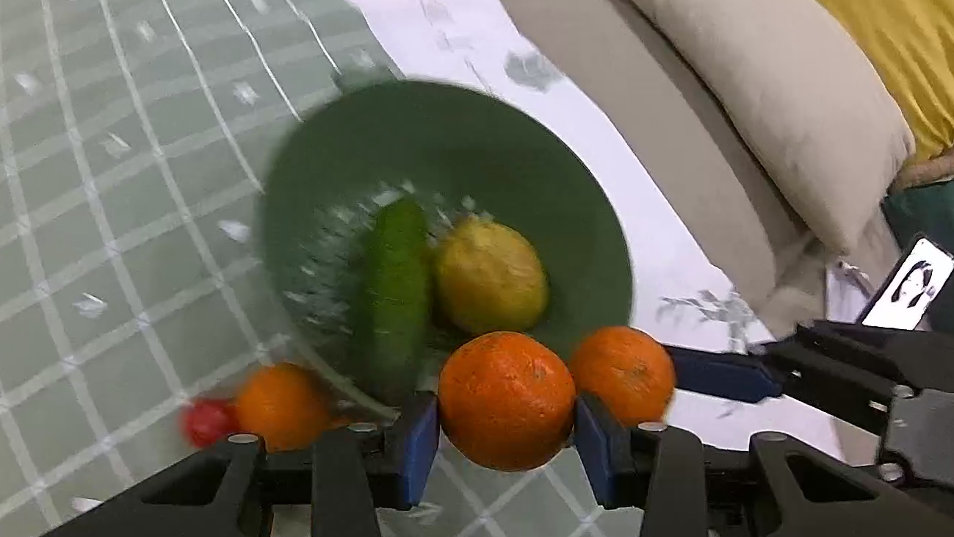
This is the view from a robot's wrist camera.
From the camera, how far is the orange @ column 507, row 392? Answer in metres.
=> 0.140 m
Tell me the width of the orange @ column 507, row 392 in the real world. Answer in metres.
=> 0.036 m
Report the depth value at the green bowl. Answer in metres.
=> 0.326 m
